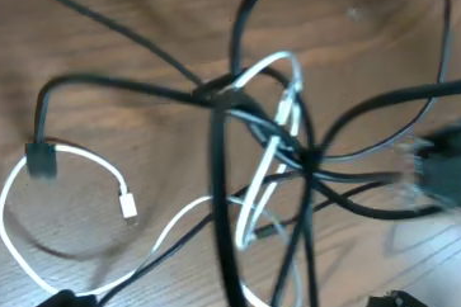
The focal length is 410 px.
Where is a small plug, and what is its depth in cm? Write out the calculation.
Location: (41, 151)
Edge pixels: (41, 142), (41, 178)
Size in pixels = 178 − 142 = 36 px
Real size ≈ 2.5 cm
Depth = focal length × real size / size in pixels = 410 × 2.5 / 36 = 28.5 cm
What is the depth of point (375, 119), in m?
0.45
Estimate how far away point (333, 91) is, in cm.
42.0
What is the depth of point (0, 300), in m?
0.27
